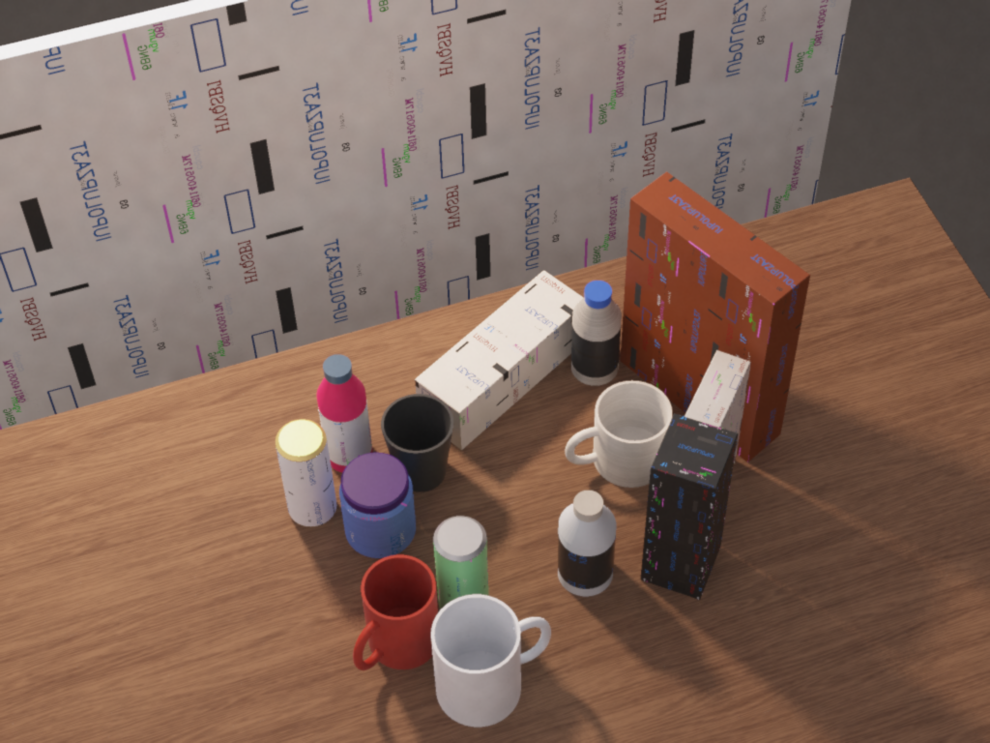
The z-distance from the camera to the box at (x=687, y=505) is 1.8 m.
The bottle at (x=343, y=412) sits 1.9 m from the camera.
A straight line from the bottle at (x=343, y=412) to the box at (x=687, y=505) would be 0.4 m long.
